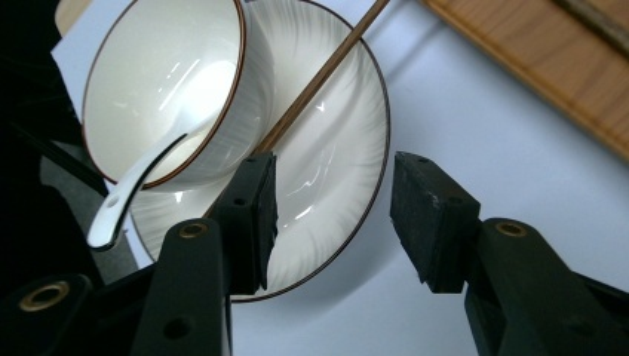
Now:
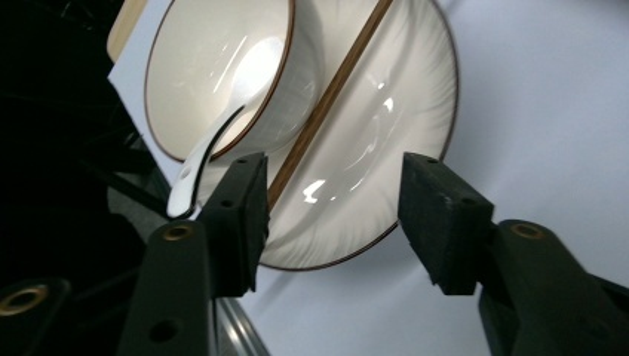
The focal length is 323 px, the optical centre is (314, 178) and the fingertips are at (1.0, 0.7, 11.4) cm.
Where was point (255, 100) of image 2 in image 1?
[199, 128]
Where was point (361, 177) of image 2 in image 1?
[308, 206]
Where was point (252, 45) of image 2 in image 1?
[204, 66]
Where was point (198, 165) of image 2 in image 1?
[127, 194]
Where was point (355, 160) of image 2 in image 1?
[295, 190]
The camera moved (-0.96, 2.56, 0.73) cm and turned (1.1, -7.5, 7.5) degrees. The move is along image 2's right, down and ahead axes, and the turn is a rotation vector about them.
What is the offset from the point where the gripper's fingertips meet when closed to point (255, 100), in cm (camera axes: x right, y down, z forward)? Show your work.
Match in image 1: (199, 128)
Lens distortion: small
Corrected for the turn = (199, 128) rotated by (-1.1, 7.5, -7.5) degrees = (240, 148)
Disparity in y = 148 - 100 = 48 px
Pixels from centre = 148 - 178 = -30 px
Depth = (focal length · move down - pixels from centre · move ahead) / disparity = (323 · 2.56 - (-30) · 0.73) / 48 = (826.88 - (-21.9)) / 48 = 848.78 / 48 = 17.7 cm
Right of the camera = (x - centre x) · depth / focal length = (255 - 314) · 17.7 / 323 = -3.2 cm
Down from the camera = (y - centre y) · depth / focal length = (100 - 178) · 17.7 / 323 = -4.3 cm
Offset = (right, down, depth) - fingertips = (-3.2, -4.3, 17.7) - (1.0, 0.7, 11.4) = (-4.2, -5.0, 6.3) cm
If I closed now, would that point be between the fingertips? no
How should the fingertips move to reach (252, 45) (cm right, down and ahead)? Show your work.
Match in image 1: (204, 66)
Lens distortion: small
Corrected for the turn = (204, 66) rotated by (-1.1, 7.5, -7.5) degrees = (237, 89)
Disparity in y = 89 - 45 = 44 px
Pixels from centre = 89 - 178 = -89 px
Depth = (focal length · move down - pixels from centre · move ahead) / disparity = (323 · 2.56 - (-89) · 0.73) / 44 = (826.88 - (-64.97)) / 44 = 891.85 / 44 = 20.3 cm
Right of the camera = (x - centre x) · depth / focal length = (252 - 314) · 20.3 / 323 = -3.9 cm
Down from the camera = (y - centre y) · depth / focal length = (45 - 178) · 20.3 / 323 = -8.4 cm
Offset = (right, down, depth) - fingertips = (-3.9, -8.4, 20.3) - (1.0, 0.7, 11.4) = (-4.9, -9.1, 8.9) cm
If I closed now, would that point be between the fingertips? no
